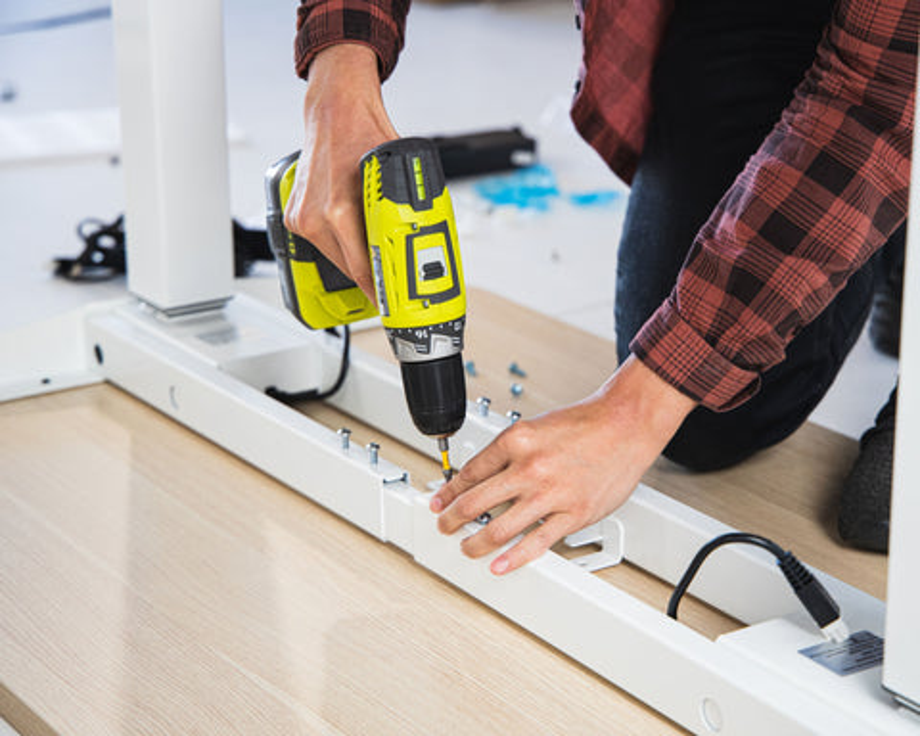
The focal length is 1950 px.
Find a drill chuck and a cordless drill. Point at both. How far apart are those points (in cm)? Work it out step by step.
Drill chuck: pixel (436, 393), depth ~ 124.4 cm
Cordless drill: pixel (397, 276), depth ~ 121.2 cm
Gap across the image ~ 7.7 cm
Depth gap = 124.4 - 121.2 = 3.2 cm
Straight-line distance = sqrt(gap across the image**2 + depth gap**2) = sqrt(7.7**2 + 3.2**2) = 8.3 cm
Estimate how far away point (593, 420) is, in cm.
120.4
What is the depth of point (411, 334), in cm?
122.8
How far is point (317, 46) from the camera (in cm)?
135.3
